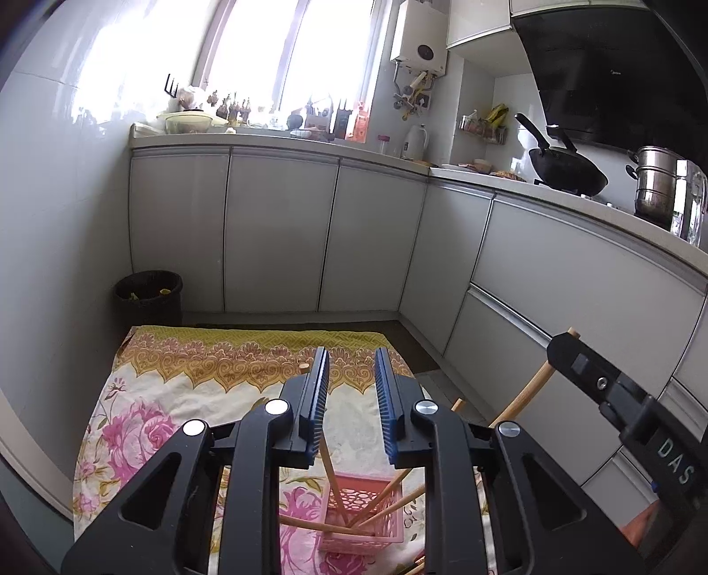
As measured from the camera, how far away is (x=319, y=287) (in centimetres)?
114.5

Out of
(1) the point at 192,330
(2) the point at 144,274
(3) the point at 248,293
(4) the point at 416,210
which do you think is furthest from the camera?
(4) the point at 416,210

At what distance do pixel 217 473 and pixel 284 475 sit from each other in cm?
31.2

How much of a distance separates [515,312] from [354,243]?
673mm

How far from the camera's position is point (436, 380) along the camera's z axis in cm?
102.2

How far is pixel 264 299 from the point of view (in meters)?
1.077

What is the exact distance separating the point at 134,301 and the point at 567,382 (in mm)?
1203

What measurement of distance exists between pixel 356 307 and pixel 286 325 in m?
0.334

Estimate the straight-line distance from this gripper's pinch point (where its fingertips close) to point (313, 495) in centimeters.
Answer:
28.0

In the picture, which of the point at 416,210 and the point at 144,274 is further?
the point at 416,210

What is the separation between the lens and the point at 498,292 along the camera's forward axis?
77.5 cm

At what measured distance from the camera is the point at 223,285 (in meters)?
0.987

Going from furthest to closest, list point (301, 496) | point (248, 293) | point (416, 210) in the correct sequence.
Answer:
1. point (416, 210)
2. point (248, 293)
3. point (301, 496)

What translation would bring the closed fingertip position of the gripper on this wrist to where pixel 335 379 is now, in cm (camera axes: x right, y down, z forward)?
(-3.6, 13.5, 36.7)

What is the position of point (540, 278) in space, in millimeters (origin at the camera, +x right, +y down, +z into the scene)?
(510, -30, 626)

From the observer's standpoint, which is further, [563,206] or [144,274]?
[144,274]

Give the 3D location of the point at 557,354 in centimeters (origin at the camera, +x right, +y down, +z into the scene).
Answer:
(10.1, 3.2, 10.5)

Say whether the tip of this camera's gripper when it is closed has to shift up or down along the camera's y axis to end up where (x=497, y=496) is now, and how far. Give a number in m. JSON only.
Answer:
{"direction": "down", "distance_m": 0.022}

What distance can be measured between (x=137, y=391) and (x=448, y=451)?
49.5 centimetres

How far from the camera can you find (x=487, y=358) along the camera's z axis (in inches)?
31.55

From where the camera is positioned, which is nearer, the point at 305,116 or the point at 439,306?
the point at 439,306

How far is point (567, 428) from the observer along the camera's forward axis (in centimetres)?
48.3

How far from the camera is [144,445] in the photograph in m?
0.256

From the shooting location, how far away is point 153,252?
0.820 m

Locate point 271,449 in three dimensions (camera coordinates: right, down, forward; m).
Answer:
(-0.023, 0.044, 0.064)

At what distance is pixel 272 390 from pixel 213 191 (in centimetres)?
74.0

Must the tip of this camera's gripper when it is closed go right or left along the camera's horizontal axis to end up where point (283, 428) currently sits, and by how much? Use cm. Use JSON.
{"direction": "left", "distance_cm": 2.1}
